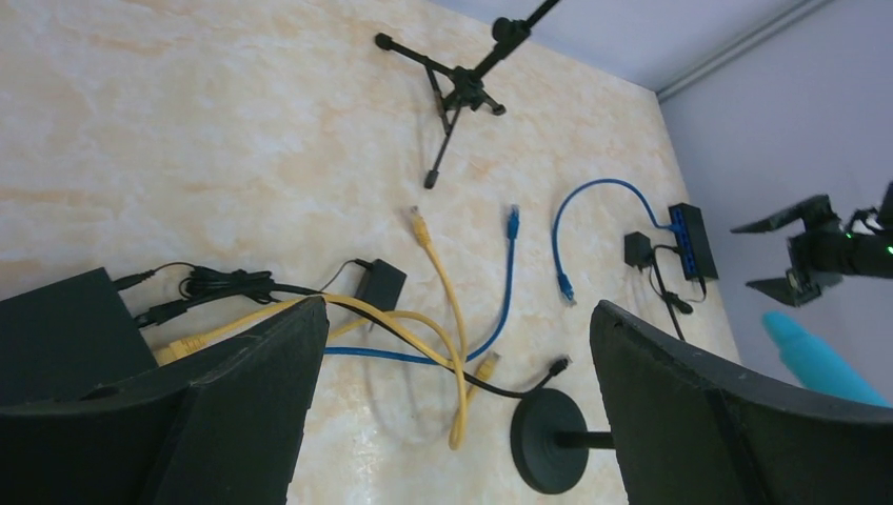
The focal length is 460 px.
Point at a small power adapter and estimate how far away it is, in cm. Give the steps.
Location: (382, 281)
Opposite edges: (362, 278), (400, 291)
Size in pixels = √((400 − 362)² + (291 − 278)²) = 40 px
Real size ≈ 3.8 cm
Distance from the camera = focal length × real size ÷ size in pixels = 460 × 3.8 ÷ 40 = 43.7 cm
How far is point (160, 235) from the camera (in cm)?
35.0
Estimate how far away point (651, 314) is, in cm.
69.8
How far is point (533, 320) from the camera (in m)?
0.551
